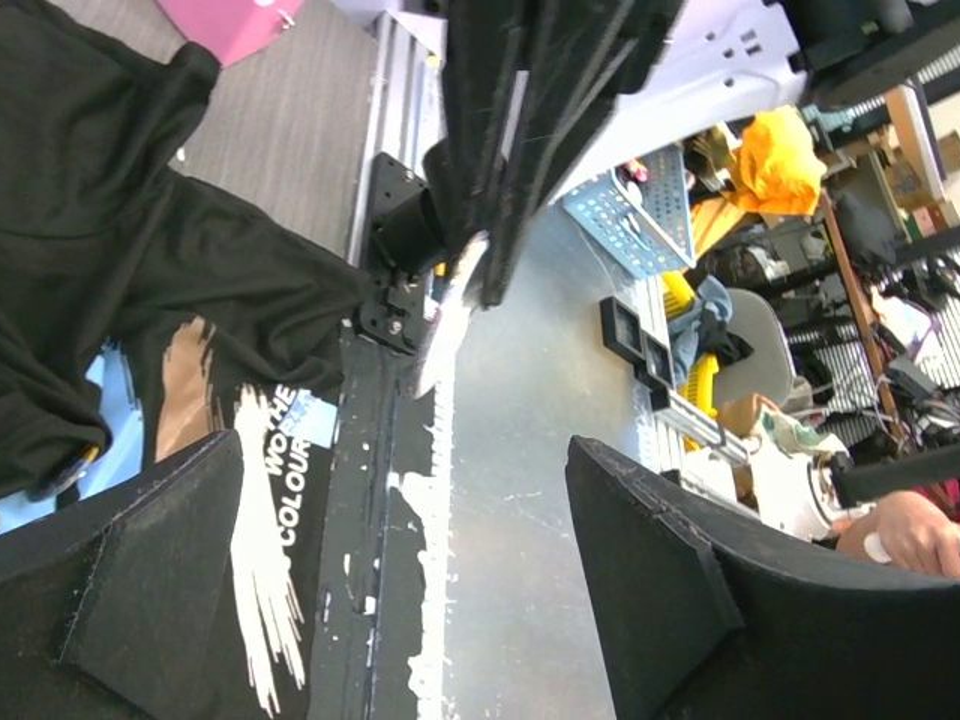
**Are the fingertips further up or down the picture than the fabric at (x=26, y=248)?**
down

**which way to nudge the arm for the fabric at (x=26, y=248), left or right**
left

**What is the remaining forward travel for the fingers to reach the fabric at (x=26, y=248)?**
0.200m

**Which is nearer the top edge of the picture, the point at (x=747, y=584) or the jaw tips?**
the jaw tips

